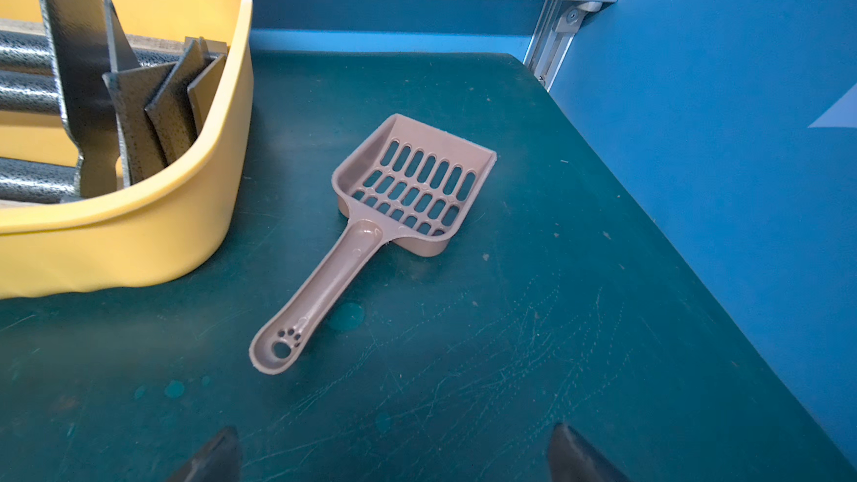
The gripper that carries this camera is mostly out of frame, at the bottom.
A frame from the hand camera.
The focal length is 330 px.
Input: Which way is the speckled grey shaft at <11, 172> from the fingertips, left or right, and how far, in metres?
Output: That's 0.195 m to the left.
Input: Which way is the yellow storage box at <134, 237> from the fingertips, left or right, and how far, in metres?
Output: That's 0.109 m to the left.
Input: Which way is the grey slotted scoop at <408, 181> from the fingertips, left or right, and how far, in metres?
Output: That's 0.015 m to the right.
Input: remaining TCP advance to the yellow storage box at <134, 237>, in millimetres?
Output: Around 69 mm to go.
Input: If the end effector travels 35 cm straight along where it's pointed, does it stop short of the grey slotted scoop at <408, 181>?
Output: no
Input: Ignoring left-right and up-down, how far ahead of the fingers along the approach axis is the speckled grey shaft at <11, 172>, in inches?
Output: 4.3 in in the pointing direction.
